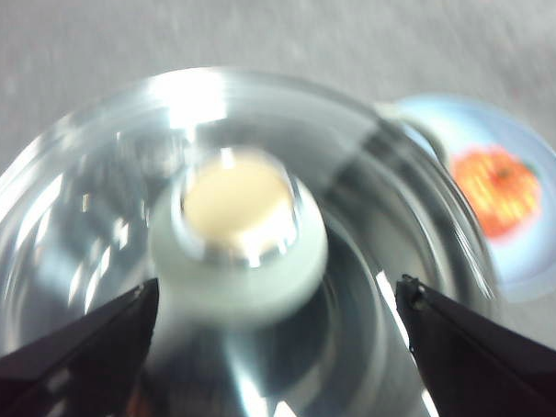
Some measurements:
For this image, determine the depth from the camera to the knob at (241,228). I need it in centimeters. 14 centimeters
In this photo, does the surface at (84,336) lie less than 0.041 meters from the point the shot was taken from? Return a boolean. False
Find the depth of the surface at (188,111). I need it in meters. 0.25 meters
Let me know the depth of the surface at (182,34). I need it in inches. 18 inches
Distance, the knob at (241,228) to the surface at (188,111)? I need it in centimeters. 13 centimeters
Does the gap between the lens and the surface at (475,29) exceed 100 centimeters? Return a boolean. False
